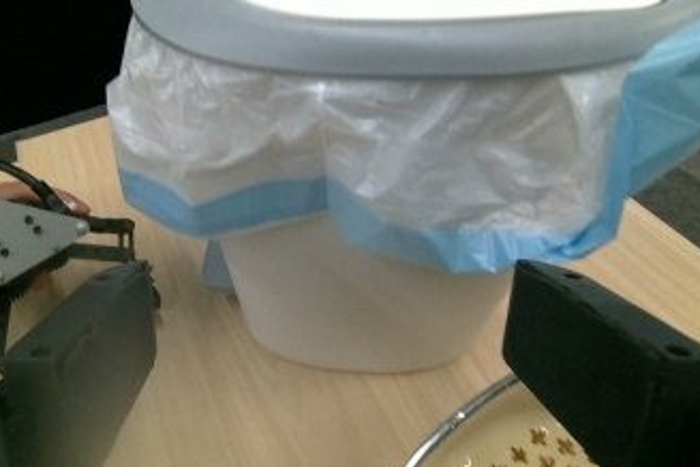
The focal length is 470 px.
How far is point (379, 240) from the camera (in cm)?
16.8
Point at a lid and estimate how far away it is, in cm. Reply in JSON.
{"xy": [335, 37], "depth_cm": 13.6}
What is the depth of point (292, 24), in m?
0.139
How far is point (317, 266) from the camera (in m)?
0.232
